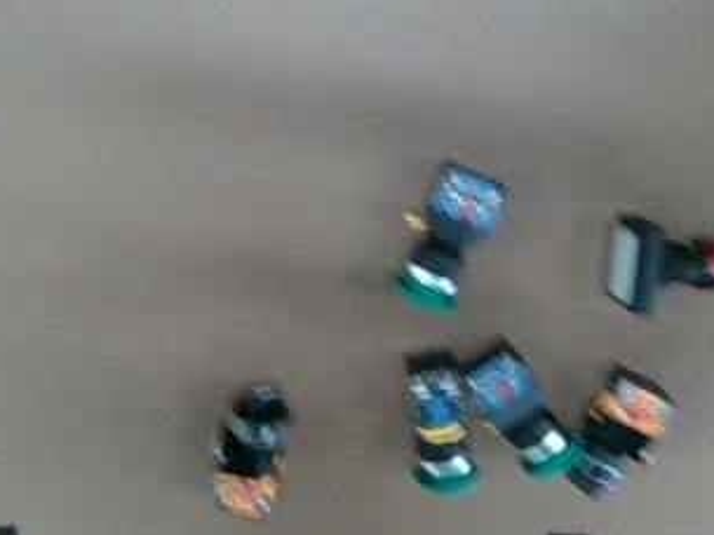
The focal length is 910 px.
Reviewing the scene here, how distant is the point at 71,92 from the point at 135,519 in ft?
0.897

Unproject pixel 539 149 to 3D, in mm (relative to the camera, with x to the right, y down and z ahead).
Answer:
(102, -67, 509)

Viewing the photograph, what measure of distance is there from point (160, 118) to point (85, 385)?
173 millimetres

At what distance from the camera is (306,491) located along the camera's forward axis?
1.904ft

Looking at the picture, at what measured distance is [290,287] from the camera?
1.759ft

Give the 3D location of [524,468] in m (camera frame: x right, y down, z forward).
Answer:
(0.100, 0.119, 0.549)

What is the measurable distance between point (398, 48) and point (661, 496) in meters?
0.327

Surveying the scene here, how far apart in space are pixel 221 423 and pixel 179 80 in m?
0.211

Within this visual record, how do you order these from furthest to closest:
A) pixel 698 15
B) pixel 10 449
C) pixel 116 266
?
pixel 10 449 > pixel 116 266 > pixel 698 15

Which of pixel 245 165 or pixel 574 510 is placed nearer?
pixel 245 165

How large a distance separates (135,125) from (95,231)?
0.068 m

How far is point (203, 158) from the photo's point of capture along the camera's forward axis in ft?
1.676

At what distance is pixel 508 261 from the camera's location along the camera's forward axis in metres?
0.530

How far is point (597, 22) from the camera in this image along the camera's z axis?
19.17 inches

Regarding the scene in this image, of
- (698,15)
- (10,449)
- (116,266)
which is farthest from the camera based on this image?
(10,449)

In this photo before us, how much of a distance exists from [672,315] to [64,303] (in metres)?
0.361

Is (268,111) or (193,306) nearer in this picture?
(268,111)

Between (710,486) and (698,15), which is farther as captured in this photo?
(710,486)

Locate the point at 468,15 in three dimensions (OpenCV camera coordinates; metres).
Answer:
(0.060, -0.137, 0.486)

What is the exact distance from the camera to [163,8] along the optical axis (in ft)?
1.589

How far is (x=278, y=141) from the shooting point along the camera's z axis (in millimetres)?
508

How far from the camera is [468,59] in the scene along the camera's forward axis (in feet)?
1.618

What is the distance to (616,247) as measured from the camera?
0.519 metres
